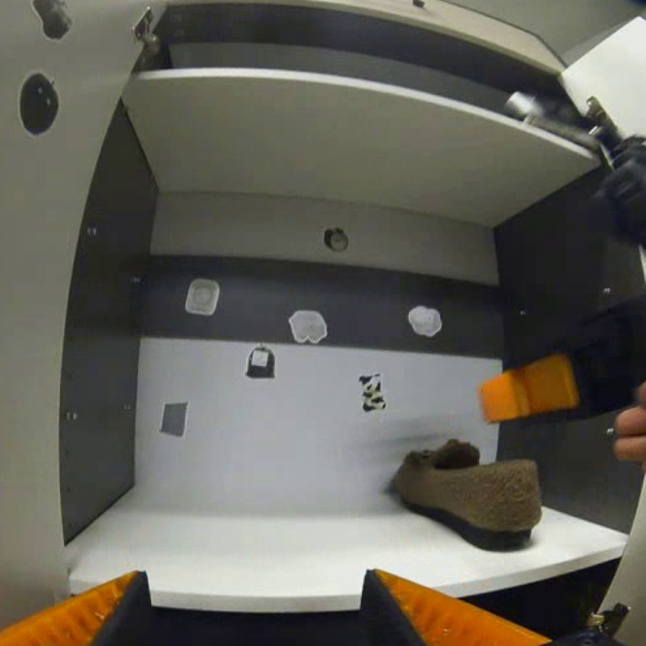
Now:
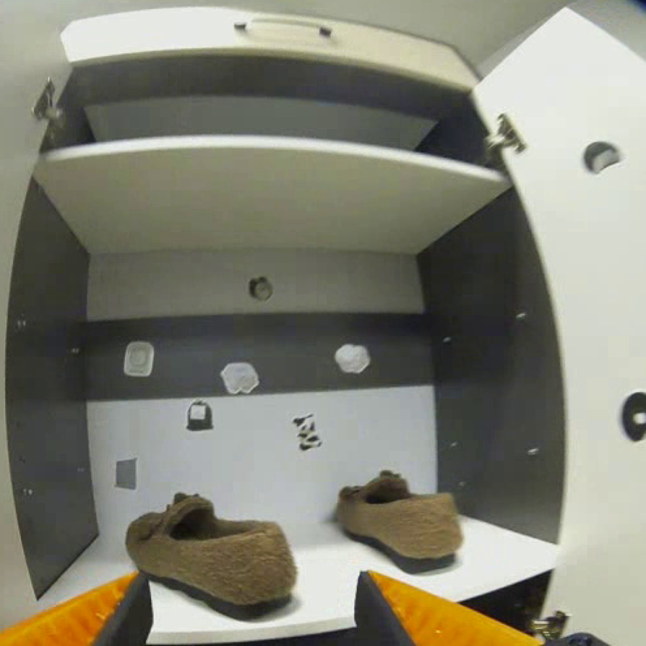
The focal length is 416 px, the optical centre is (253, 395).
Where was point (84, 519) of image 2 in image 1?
[121, 465]
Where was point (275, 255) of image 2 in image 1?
[353, 210]
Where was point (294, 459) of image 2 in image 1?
[356, 419]
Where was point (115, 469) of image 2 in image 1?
[163, 413]
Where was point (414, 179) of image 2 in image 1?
[505, 142]
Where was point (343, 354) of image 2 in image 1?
[415, 316]
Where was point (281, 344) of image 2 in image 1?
[354, 298]
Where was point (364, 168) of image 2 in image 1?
[460, 124]
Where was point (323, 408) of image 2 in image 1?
[391, 368]
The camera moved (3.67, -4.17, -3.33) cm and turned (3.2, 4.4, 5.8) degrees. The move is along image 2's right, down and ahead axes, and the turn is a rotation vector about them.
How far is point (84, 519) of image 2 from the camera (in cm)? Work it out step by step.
In image 1: (121, 465)
Lens distortion: too large to triangulate
Estimated depth ≈ 44.8 cm
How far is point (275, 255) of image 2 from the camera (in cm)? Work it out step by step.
In image 1: (353, 210)
Lens distortion: too large to triangulate
Estimated depth ≈ 53.9 cm
